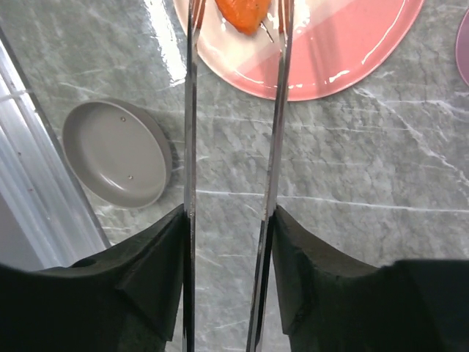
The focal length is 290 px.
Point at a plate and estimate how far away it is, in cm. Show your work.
Location: (116, 148)
Edge pixels: (64, 125), (169, 178)
Size in pixels = √((169 − 64)² + (178 − 125)²) = 118 px
Physical size ≈ 11.1 cm
Distance = focal length × physical size / size in pixels = 290 × 11.1 / 118 = 27.3 cm
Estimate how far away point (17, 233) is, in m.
0.343
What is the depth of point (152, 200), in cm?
28.2
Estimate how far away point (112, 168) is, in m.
0.304
